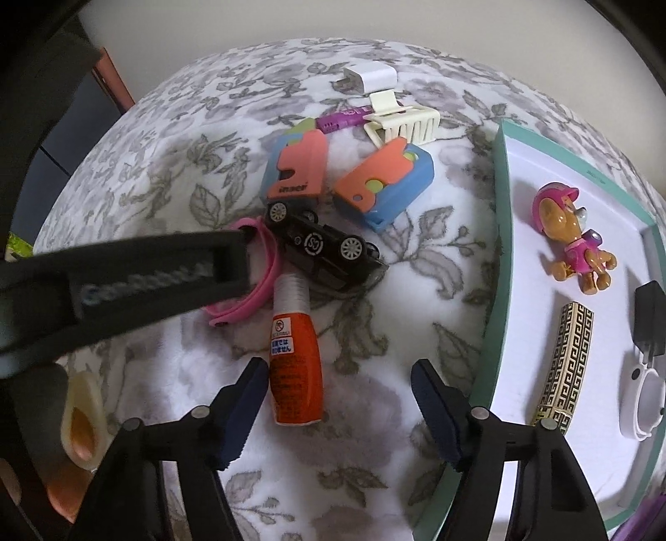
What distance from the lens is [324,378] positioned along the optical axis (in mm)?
125

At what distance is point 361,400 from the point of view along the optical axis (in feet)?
0.393

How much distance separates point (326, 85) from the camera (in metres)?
0.218

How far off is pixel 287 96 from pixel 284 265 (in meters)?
0.217

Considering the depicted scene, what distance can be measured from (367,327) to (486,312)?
68mm

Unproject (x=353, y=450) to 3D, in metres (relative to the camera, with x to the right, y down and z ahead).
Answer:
(0.008, 0.079, 0.112)

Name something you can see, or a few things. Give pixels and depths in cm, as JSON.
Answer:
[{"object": "floral cloth", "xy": [175, 167], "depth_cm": 20.2}, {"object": "tray", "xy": [527, 319], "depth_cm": 11.8}, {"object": "orange bottle", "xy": [294, 366], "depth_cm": 11.0}, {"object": "toy car", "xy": [325, 248], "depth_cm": 11.5}]

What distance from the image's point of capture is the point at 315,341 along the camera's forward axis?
0.402 feet

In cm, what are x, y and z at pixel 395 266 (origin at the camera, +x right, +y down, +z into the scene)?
(3.2, -1.5, 14.0)

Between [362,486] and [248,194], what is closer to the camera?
[362,486]

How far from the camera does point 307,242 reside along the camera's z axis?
0.389 feet

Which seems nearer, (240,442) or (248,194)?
(240,442)

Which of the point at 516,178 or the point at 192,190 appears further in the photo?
the point at 192,190

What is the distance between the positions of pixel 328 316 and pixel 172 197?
0.183 metres

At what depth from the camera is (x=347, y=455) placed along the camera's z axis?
111mm

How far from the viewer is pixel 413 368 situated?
110 millimetres

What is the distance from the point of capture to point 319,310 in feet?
0.450

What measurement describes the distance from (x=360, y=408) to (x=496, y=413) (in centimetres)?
7.4
